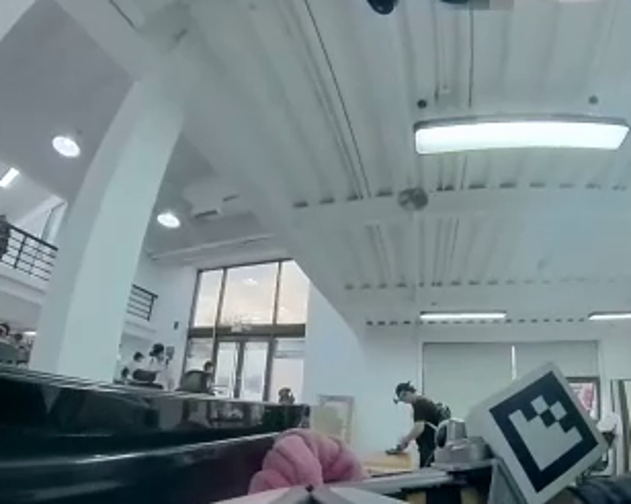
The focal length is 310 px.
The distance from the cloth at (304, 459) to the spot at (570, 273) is 447.2 cm.
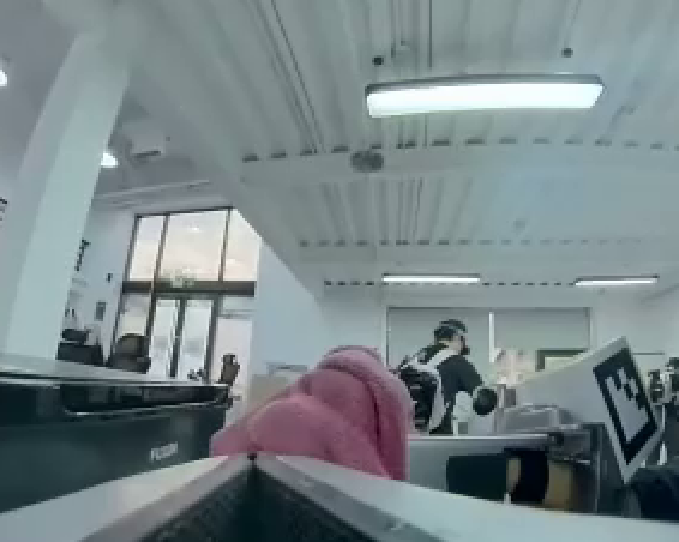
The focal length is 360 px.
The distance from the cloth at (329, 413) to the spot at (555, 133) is 294.3 cm.
